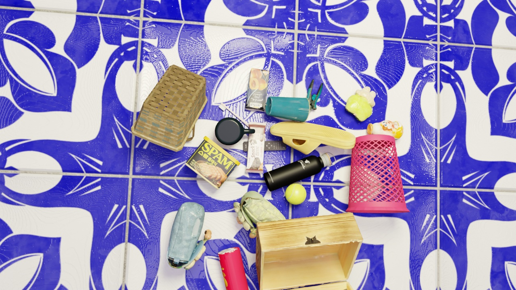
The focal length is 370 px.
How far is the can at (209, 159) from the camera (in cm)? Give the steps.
Opposite edges: (195, 150), (228, 176)
True span parallel to the image plane ≈ 12.9 cm
Span in the image = √((228 − 195)² + (176 − 150)²) = 42 px
Depth = focal length × true span / span in the image = 370 × 12.9 / 42 = 113.6 cm
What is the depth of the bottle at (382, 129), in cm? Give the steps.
Opposite edges: (367, 125), (403, 131)
True span parallel to the image plane ≈ 11.7 cm
Span in the image = √((403 − 367)² + (131 − 125)²) = 36 px
Depth = focal length × true span / span in the image = 370 × 11.7 / 36 = 120.2 cm
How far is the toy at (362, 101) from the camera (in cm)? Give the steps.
Opposite edges: (374, 91), (353, 114)
True span parallel to the image plane ≈ 10.3 cm
Span in the image = √((374 − 353)² + (114 − 91)²) = 31 px
Depth = focal length × true span / span in the image = 370 × 10.3 / 31 = 122.9 cm
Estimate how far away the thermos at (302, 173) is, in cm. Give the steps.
Opposite edges: (265, 183), (333, 157)
True span parallel to the image plane ≈ 22.8 cm
Span in the image = √((333 − 265)² + (183 − 157)²) = 73 px
Depth = focal length × true span / span in the image = 370 × 22.8 / 73 = 115.6 cm
